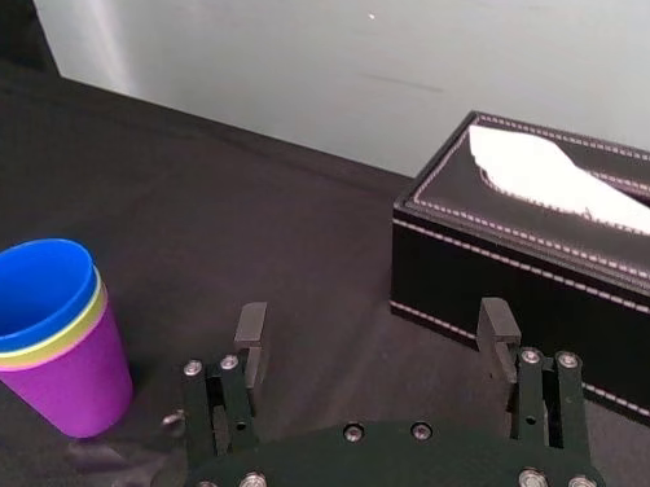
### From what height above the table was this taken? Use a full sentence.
The lens's height over the table is 283 millimetres.

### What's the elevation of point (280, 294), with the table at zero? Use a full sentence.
Relative to the table, the height of point (280, 294) is 0 millimetres.

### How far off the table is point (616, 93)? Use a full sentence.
Relative to the table, the height of point (616, 93) is 0 millimetres.

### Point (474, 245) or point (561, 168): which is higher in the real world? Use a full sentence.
Of point (474, 245) and point (561, 168), point (561, 168) is higher.

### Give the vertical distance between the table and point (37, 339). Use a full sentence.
Measured up from the table, point (37, 339) is at 98 millimetres.

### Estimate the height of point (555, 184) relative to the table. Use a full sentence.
Point (555, 184) is 104 millimetres above the table.

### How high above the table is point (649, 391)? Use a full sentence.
Measured up from the table, point (649, 391) is at 31 millimetres.

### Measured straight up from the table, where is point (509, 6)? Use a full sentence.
Relative to the table, the height of point (509, 6) is 82 millimetres.

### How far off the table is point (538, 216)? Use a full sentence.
Point (538, 216) is 95 millimetres above the table.

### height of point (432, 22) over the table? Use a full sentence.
Relative to the table, the height of point (432, 22) is 48 millimetres.

